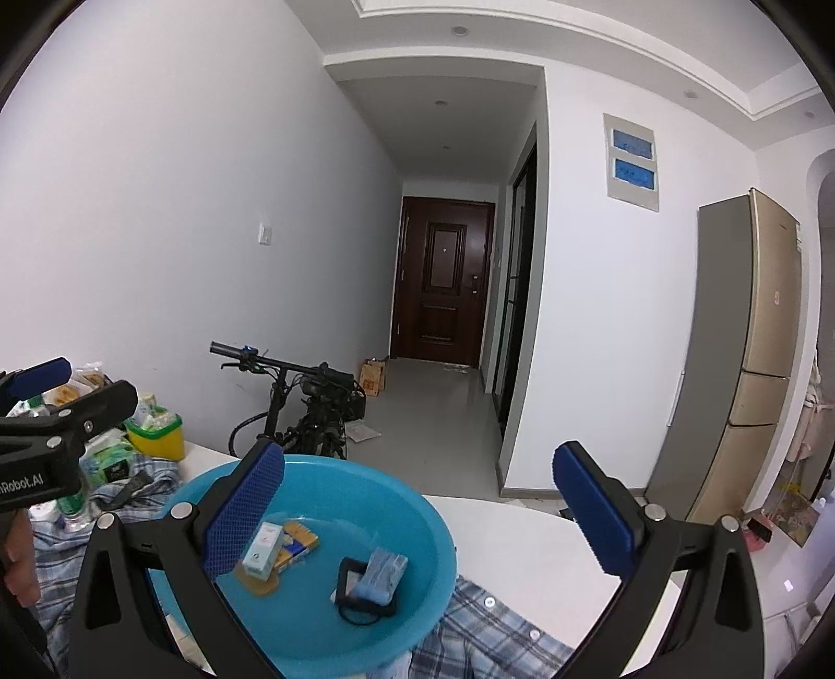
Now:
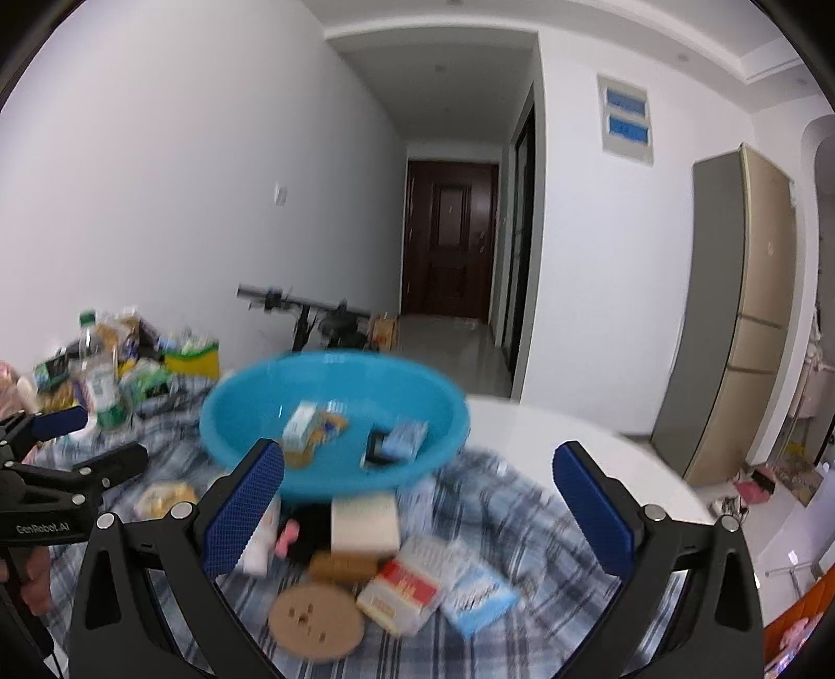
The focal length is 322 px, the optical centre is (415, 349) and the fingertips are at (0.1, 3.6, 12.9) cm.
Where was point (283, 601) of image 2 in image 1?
out of view
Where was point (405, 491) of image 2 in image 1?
[377, 672]
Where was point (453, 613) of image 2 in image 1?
out of view
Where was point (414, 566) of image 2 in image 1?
out of view
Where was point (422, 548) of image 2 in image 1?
out of view
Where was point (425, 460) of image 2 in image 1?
[402, 638]
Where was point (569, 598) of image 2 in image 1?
out of view
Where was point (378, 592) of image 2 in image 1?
out of view
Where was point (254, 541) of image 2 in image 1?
out of view
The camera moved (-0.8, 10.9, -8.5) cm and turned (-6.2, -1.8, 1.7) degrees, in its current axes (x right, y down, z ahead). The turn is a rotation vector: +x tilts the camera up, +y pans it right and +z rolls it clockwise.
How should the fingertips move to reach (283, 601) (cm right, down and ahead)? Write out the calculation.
Match in image 1: out of view, so can't triangulate
Estimated depth ≈ 19.2 cm
Right of the camera ≈ -11.2 cm
Down from the camera ≈ 21.4 cm
Offset = (right, down, depth) - fingertips = (-11.2, 21.4, 19.2) - (0.1, 3.6, 12.9) = (-11.3, 17.8, 6.3) cm
Is that point where the fingertips would close? no
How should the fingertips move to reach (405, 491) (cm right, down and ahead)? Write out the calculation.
Match in image 1: (377, 672)
Lens distortion: too large to triangulate
Estimated depth ≈ 26.4 cm
Right of the camera ≈ -0.9 cm
Down from the camera ≈ 12.6 cm
Offset = (right, down, depth) - fingertips = (-0.9, 12.6, 26.4) - (0.1, 3.6, 12.9) = (-1.0, 9.0, 13.5) cm
Is that point where the fingertips would close? no
